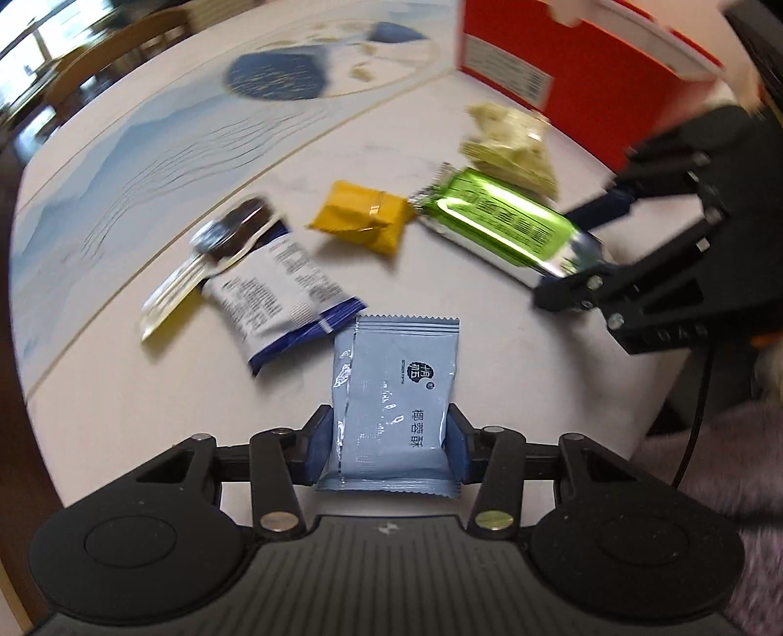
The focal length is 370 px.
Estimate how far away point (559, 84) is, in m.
0.229
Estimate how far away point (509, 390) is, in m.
0.174
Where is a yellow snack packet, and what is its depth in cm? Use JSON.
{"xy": [357, 215], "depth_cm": 19.3}
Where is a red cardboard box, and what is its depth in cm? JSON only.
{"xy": [612, 78], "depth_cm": 18.5}
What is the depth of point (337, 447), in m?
0.140
